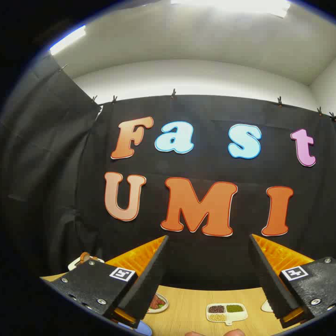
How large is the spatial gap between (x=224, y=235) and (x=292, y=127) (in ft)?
2.978

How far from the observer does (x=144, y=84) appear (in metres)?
1.730

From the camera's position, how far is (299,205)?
22.30 inches

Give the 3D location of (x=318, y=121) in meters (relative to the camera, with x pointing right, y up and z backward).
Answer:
(1.136, 0.466, -0.711)

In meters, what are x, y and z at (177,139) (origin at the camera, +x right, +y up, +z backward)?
(0.052, 0.192, -0.901)

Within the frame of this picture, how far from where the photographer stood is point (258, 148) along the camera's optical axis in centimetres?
74.6

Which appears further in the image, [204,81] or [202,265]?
[204,81]

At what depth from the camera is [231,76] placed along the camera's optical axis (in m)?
1.648

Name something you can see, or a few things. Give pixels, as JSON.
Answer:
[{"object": "white divided dish", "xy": [227, 313]}]

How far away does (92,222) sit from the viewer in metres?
0.919

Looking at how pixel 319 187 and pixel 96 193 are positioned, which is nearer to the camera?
pixel 319 187

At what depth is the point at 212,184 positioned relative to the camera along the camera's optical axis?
2.430 ft

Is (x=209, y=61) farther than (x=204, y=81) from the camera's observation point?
Yes

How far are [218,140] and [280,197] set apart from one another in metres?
0.511

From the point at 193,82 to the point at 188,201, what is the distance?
1.720 m

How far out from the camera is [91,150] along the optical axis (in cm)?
108.2

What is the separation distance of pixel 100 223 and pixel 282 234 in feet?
3.581

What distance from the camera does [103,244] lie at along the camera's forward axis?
0.878m
